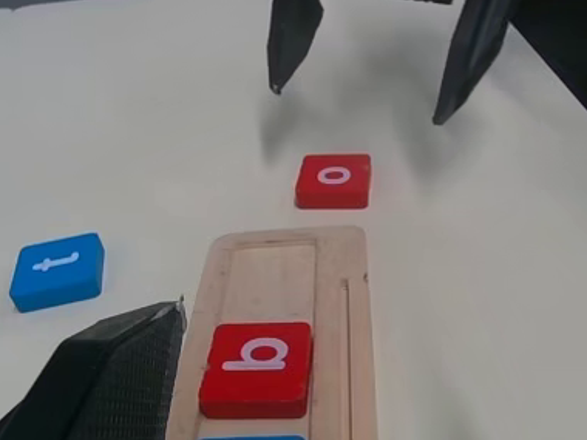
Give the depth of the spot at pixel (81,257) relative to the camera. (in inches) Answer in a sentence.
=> The spot at pixel (81,257) appears at a camera distance of 9.3 inches.
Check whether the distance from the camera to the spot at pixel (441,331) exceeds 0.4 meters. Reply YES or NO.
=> NO
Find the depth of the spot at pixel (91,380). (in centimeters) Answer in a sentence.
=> From where the picture was taken, the spot at pixel (91,380) is about 7.2 centimeters away.
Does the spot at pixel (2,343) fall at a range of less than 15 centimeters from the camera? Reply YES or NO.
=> NO
